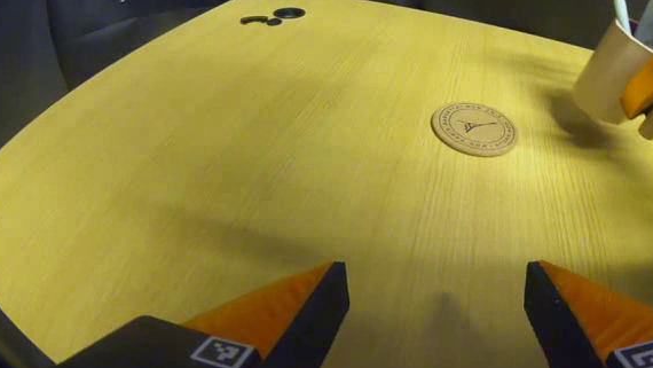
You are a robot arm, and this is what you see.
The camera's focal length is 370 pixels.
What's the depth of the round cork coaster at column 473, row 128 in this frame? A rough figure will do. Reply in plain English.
Relative to the camera, the round cork coaster at column 473, row 128 sits at a depth of 341 millimeters.
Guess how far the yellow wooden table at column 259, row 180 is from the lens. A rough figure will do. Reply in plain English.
The yellow wooden table at column 259, row 180 lies at roughly 294 millimeters from the camera.
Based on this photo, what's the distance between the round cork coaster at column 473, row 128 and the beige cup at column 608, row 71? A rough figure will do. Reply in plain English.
The distance from the round cork coaster at column 473, row 128 to the beige cup at column 608, row 71 is 153 millimeters.
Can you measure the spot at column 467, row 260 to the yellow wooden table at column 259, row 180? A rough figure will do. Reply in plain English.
The yellow wooden table at column 259, row 180 lies at a distance from the spot at column 467, row 260 of about 171 millimeters.
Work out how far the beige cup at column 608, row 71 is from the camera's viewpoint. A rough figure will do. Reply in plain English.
The camera is separated from the beige cup at column 608, row 71 by 251 millimeters.
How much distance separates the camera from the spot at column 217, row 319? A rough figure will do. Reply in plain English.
The spot at column 217, row 319 lies at roughly 118 millimeters from the camera.
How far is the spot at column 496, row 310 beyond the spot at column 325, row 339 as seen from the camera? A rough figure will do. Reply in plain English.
The camera's distance to the spot at column 496, row 310 is greater than its distance to the spot at column 325, row 339 by 75 millimeters.
